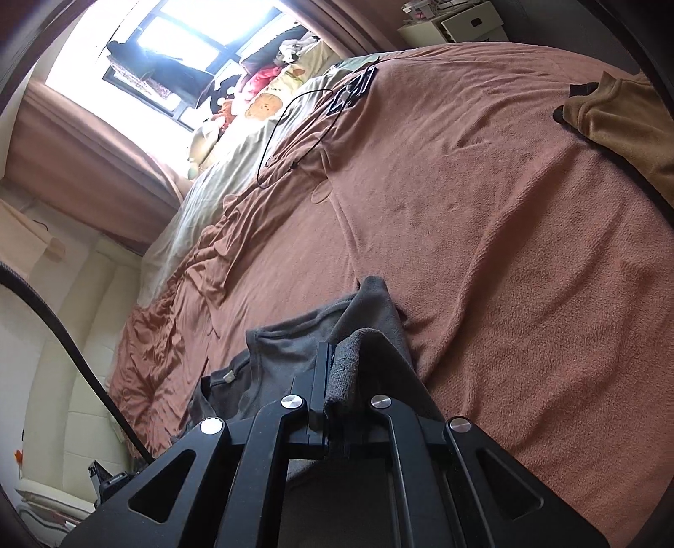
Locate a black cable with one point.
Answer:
(292,166)

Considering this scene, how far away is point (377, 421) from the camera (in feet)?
0.25

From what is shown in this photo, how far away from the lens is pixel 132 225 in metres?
1.36

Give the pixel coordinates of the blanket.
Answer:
(485, 236)

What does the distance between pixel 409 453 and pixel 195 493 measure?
0.05m

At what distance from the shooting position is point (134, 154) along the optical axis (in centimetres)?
100.9

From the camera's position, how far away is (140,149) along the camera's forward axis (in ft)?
3.33

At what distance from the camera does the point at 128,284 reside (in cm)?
136.0

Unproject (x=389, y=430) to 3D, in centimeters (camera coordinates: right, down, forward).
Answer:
(1.6, 4.2, 6.8)

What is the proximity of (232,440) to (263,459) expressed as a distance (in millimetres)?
16

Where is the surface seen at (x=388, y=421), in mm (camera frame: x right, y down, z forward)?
(16, 41, 72)

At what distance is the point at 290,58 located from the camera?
106.9cm

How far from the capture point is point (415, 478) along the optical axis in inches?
1.86

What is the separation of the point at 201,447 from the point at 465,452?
0.07 meters

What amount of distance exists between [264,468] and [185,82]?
2.00 metres

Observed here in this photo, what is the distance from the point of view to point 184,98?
1.22 metres

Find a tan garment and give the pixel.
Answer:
[624, 127]
